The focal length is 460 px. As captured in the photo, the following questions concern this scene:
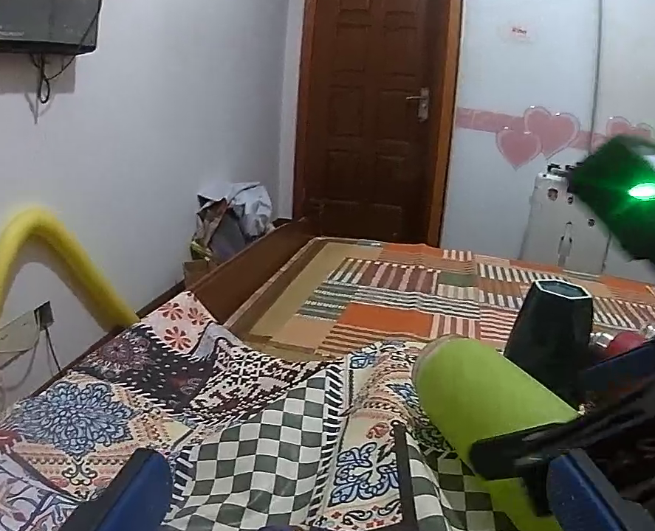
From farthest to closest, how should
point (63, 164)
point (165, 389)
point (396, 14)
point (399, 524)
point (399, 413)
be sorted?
point (396, 14), point (63, 164), point (165, 389), point (399, 413), point (399, 524)

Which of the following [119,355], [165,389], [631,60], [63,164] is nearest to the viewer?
[165,389]

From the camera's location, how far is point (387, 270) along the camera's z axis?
3.857 ft

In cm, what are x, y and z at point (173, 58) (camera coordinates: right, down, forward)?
(-59.1, -80.1, 153.6)

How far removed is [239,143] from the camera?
7.498ft

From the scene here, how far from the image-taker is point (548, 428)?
141 mm

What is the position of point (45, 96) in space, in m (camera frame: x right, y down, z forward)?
(-0.739, -0.464, 0.965)

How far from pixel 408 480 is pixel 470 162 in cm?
209.2

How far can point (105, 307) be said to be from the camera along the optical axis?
1.300 metres

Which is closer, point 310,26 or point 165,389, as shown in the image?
point 165,389

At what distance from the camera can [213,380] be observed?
20.02 inches

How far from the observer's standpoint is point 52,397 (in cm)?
36.7

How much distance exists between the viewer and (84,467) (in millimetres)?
290

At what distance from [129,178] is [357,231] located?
5.745ft

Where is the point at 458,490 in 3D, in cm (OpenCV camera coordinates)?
(7.1, 12.1, 21.7)

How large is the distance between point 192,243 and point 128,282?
478 mm

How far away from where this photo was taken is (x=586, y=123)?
1.872 m

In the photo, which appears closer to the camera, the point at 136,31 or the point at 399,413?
the point at 399,413

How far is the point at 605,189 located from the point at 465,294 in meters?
0.947

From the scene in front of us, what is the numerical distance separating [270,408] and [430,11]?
2.752m

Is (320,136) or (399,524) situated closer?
(399,524)

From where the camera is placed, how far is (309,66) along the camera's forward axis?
2708mm

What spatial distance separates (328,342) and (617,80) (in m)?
2.009
